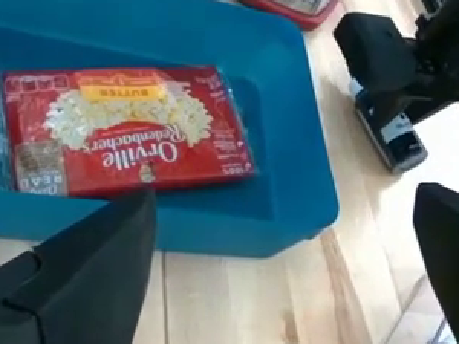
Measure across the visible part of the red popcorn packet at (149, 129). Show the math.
True size ≈ 16.1 cm
Edge pixels: (6, 136), (241, 125)
Apparent size = √((241 − 6)² + (136 − 125)²) = 235 px
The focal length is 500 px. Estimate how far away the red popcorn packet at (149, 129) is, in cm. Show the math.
Depth = focal length × true size ÷ apparent size = 500 × 16.1 ÷ 235 = 34.3 cm
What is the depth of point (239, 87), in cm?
43.1
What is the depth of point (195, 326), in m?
0.300
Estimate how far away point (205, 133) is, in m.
0.363
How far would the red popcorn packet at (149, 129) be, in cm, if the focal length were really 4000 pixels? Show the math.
Depth = focal length × true size ÷ apparent size = 4000 × 16.1 ÷ 235 = 274.0 cm
